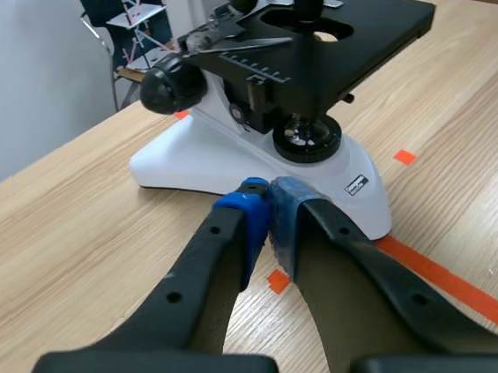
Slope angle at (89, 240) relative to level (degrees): 0
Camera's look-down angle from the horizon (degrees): 47
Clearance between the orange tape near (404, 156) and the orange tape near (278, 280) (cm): 20
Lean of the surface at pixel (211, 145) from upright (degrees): 70
